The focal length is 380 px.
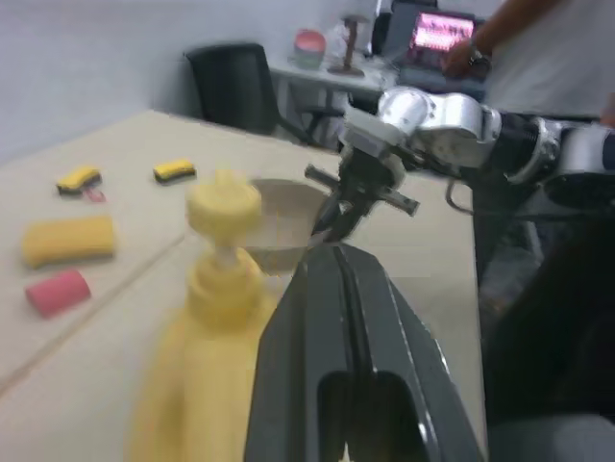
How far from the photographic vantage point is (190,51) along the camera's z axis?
0.936m

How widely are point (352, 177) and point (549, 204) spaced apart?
202mm

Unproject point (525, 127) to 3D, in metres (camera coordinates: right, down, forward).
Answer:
(0.205, -0.099, 0.354)

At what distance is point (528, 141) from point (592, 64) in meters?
0.776

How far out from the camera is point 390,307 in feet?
0.224

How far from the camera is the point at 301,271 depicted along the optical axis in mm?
81

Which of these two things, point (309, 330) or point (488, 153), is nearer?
point (309, 330)

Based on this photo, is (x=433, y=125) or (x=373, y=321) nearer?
(x=373, y=321)

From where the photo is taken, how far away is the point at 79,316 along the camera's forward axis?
371mm

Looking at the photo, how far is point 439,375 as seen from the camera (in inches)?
2.38

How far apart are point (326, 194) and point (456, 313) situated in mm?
206

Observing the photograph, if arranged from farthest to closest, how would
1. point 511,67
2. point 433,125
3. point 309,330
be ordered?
point 511,67, point 433,125, point 309,330

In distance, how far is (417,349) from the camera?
0.204 feet

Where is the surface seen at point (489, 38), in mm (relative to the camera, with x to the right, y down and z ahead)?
(457, -490, 940)

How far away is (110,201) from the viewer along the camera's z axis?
1.834 feet

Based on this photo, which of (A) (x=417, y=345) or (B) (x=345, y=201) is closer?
(A) (x=417, y=345)

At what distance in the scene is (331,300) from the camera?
69 mm

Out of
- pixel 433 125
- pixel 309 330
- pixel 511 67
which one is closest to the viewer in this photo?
pixel 309 330

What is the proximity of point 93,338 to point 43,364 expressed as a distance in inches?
1.66

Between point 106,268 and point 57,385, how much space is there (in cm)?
15.4

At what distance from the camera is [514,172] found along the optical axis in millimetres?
367

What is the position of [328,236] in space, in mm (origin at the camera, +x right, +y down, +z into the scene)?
(20, 3, 376)

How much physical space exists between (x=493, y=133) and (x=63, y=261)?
1.562 feet
